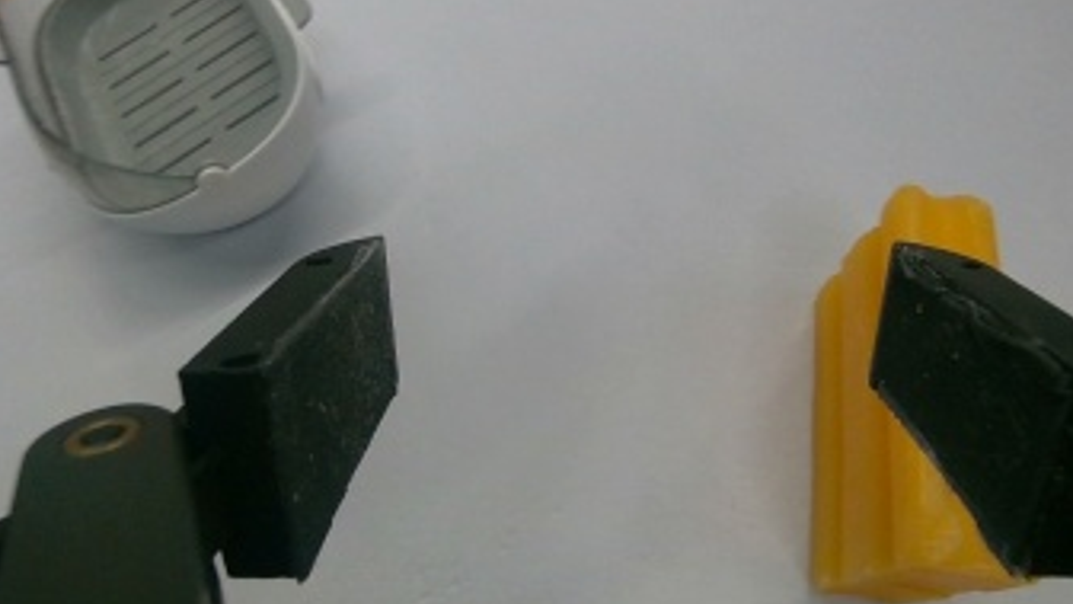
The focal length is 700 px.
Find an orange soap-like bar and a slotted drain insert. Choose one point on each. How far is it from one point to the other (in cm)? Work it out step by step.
Orange soap-like bar: pixel (898, 548), depth ≈ 16.4 cm
Slotted drain insert: pixel (151, 43), depth ≈ 26.0 cm
Offset in the image plane ≈ 28.6 cm
Depth offset = 26.0 − 16.4 = 9.6 cm
Distance = √(offset in the image plane² + depth offset²) = √(28.6² + 9.6²) = 30.2 cm
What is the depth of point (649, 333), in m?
0.25
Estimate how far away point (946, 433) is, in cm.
9.0
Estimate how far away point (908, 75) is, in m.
0.32
